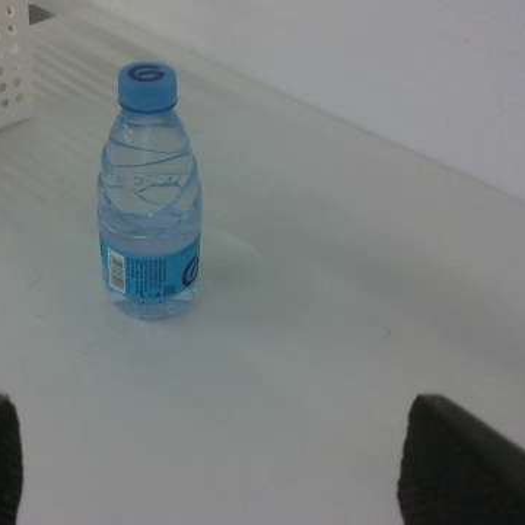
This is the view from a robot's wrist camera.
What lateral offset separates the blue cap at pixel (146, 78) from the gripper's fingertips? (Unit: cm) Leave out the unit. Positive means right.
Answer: -2.6
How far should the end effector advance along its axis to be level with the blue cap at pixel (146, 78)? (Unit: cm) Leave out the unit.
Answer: 25.5
